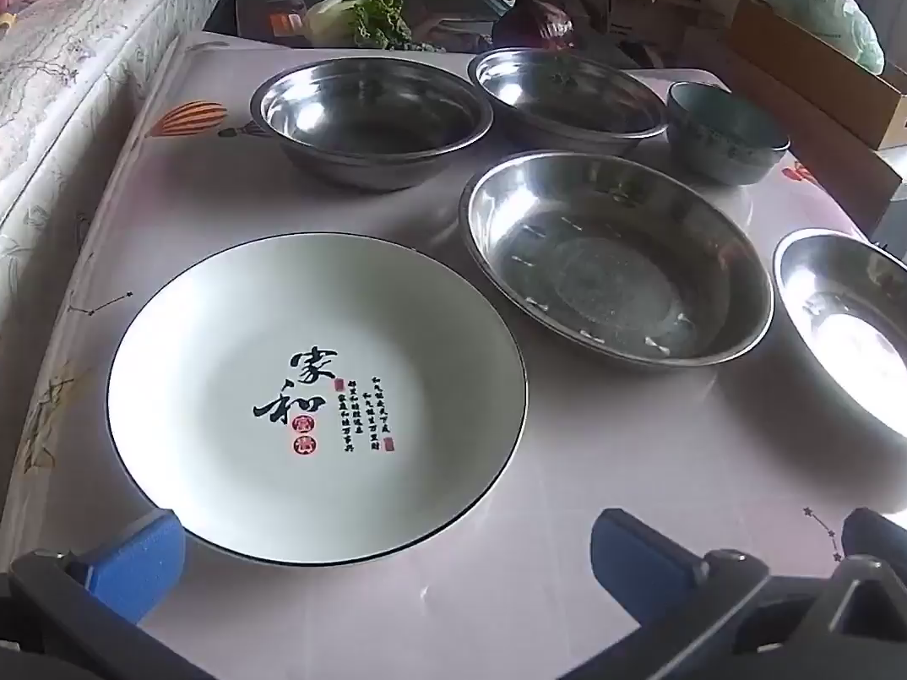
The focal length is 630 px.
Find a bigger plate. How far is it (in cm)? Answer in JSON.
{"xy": [318, 399], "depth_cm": 29.5}
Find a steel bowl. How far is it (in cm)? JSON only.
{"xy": [600, 247], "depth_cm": 39.6}
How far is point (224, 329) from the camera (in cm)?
31.4
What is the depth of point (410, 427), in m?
0.288
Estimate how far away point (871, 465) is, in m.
0.296
